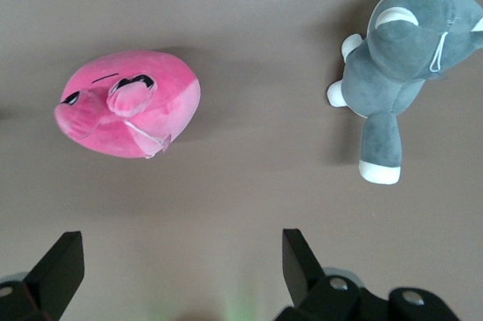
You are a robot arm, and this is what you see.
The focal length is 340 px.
What is the up/down distance the TCP must travel in the tool frame to align with the grey-and-white dog plush at column 404, row 51?
=> 104 millimeters up in the wrist view.
After a 100 millimeters push forward along its pointing axis, is the end effector still shy of the grey-and-white dog plush at column 404, row 51? Reply YES or NO.
=> YES
Is the grey-and-white dog plush at column 404, row 51 further left than the gripper is? Reply YES or NO.
=> NO
